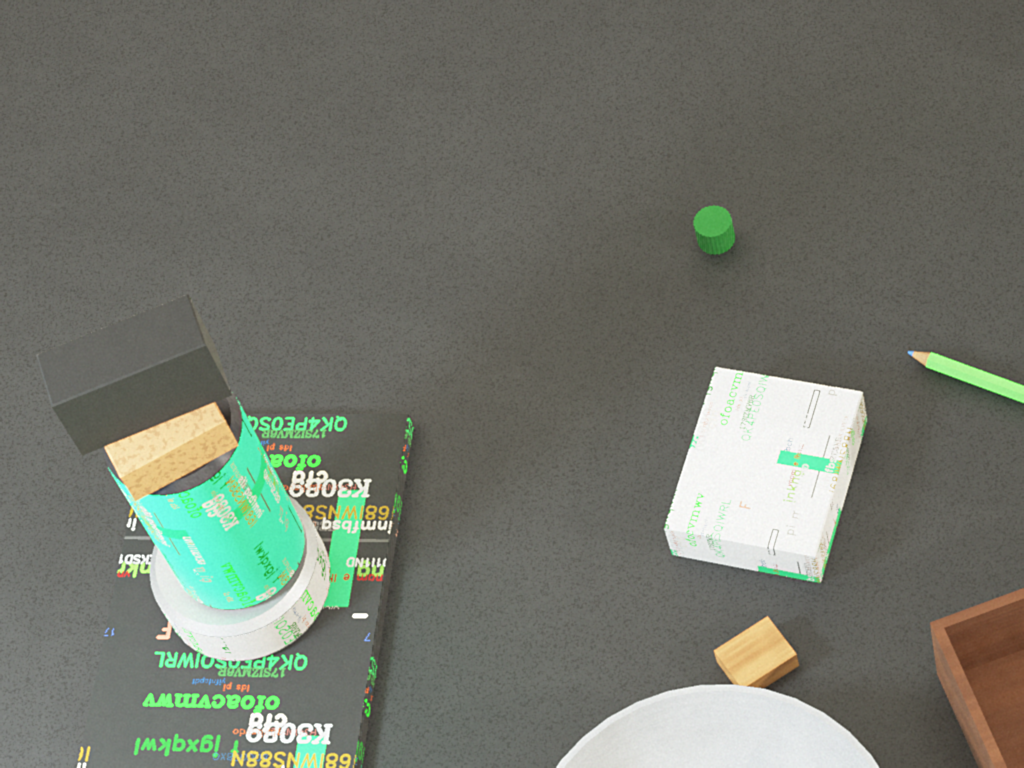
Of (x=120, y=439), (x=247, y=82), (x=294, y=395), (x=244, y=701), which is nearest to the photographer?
(x=120, y=439)

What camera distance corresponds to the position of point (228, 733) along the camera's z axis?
53.70 inches

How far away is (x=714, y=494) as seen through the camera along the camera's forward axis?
4.464 ft

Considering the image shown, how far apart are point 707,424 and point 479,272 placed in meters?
0.176

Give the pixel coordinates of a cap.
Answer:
(714, 230)

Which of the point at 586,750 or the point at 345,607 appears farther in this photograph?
the point at 345,607

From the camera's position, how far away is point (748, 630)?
4.386ft

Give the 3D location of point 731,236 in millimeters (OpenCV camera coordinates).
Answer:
(115, -77, 1465)

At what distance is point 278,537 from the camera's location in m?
1.331

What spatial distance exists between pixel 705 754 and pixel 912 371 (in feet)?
0.773

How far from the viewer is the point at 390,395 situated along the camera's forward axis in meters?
1.461

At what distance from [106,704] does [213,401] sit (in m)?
0.216

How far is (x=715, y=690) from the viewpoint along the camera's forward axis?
1288 mm

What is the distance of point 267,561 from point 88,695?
13.8 cm

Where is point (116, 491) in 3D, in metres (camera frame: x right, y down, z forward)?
(-0.206, 0.056, 1.462)

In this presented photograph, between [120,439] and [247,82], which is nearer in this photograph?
[120,439]

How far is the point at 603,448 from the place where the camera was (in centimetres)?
142.0

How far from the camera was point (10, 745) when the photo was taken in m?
1.394
